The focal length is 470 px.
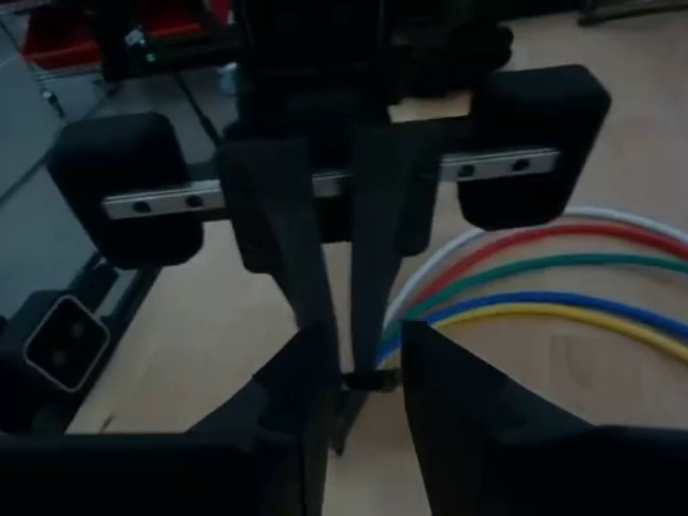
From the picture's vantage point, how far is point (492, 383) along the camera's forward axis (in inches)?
2.94

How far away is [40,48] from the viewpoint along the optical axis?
7.673 feet

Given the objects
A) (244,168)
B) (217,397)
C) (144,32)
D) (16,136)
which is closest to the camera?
(244,168)

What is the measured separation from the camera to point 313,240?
0.150 meters

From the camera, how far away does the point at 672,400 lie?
0.209 meters

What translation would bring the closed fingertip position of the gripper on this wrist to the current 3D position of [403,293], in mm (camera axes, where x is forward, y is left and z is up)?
(164, -30, -2)

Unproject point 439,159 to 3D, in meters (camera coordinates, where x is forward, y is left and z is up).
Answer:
(0.162, -0.032, 0.034)

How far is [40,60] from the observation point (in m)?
2.336

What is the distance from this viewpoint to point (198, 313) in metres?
0.296

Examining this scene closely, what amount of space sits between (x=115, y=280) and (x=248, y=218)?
7.53 inches

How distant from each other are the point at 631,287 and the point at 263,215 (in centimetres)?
20.0

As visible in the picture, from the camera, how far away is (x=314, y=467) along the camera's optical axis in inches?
2.99

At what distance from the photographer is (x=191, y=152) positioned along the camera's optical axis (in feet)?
6.616

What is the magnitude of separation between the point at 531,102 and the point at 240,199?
0.335ft

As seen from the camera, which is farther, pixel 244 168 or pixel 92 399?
pixel 92 399

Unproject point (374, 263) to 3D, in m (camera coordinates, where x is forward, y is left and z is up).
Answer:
(0.144, -0.009, -0.002)

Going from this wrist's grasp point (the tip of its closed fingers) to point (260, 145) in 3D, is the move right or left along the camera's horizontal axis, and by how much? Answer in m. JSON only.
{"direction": "left", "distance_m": 0.033}

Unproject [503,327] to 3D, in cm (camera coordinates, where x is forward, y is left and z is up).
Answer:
(24.6, -8.2, -3.6)

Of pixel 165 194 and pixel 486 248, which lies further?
pixel 486 248

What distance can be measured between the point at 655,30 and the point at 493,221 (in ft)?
1.112

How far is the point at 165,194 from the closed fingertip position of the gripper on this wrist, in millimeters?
99

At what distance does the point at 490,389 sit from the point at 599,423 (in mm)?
172

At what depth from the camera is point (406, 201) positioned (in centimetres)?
15.4

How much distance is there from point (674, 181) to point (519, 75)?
0.601 feet

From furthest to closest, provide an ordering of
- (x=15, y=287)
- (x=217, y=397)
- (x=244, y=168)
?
(x=15, y=287) > (x=217, y=397) > (x=244, y=168)

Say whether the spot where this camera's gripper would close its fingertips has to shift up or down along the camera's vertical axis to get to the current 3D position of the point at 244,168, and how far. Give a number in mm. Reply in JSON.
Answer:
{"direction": "up", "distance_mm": 48}
